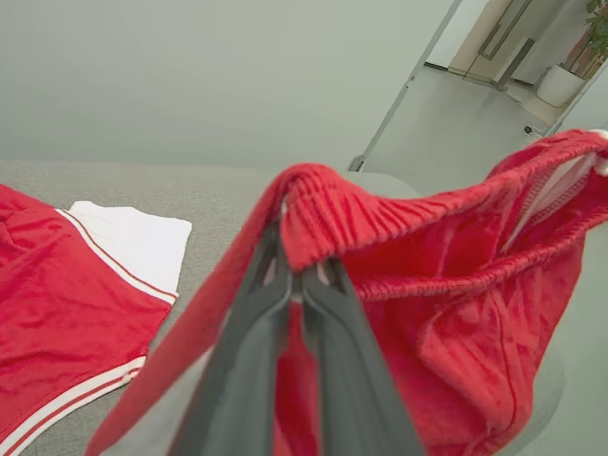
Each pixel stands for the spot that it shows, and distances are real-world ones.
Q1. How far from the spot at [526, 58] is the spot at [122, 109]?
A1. Around 400.6 centimeters.

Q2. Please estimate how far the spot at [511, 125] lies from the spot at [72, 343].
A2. Around 362.1 centimeters.

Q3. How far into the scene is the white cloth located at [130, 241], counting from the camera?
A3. Around 41.1 centimeters.

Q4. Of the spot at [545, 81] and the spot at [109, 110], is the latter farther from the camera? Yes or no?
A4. No.

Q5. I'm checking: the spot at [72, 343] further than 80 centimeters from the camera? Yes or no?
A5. No.

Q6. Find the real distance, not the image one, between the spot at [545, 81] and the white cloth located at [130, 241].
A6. Around 437.4 centimeters.

